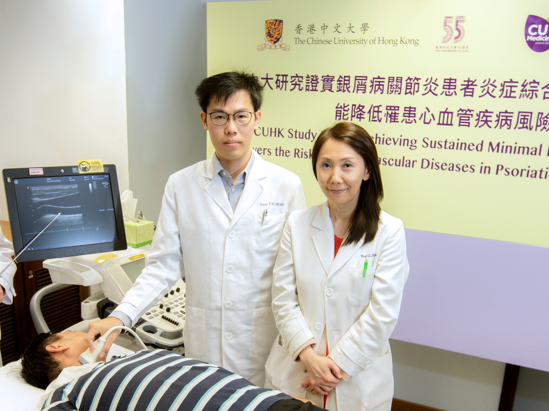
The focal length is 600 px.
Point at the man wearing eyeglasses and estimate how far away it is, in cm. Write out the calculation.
Pixel: (218, 237)
Endpoints: (202, 358), (242, 73)
Span in pixels = √((242 - 202)² + (358 - 73)²) = 288 px
Real span ≈ 88.3 cm
Distance from the camera = focal length × real span / span in pixels = 600 × 88.3 / 288 = 184.0 cm
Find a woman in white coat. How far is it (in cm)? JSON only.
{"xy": [339, 286], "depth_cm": 174.4}
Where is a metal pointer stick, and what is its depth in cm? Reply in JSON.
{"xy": [22, 251], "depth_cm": 193.2}
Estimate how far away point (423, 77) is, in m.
2.04
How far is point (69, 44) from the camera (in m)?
2.52
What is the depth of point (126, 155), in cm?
255.3
